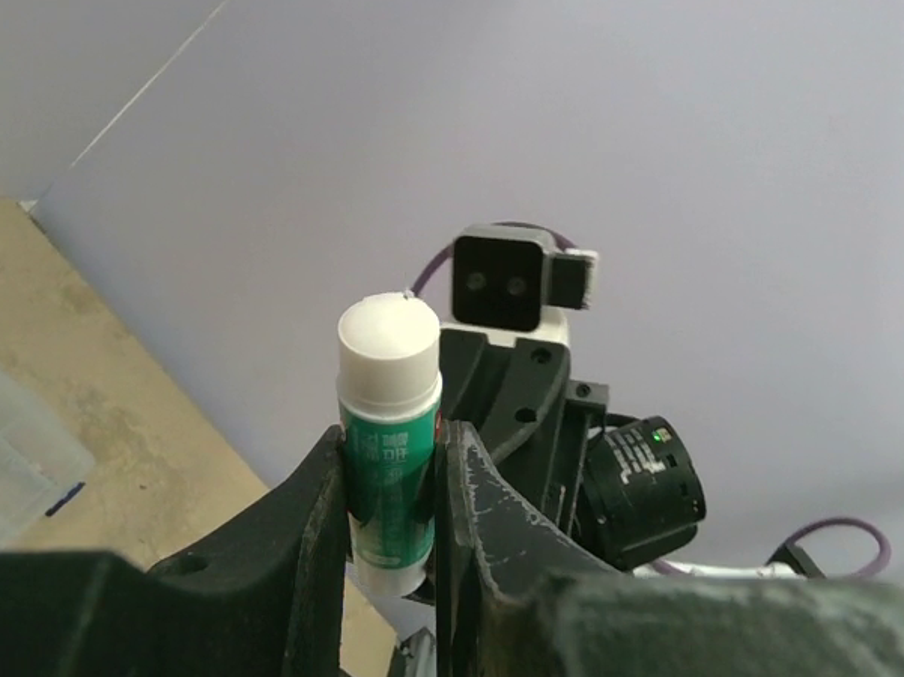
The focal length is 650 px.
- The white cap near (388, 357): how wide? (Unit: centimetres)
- 1.6 cm.
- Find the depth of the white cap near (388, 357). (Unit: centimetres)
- 10.4 cm.
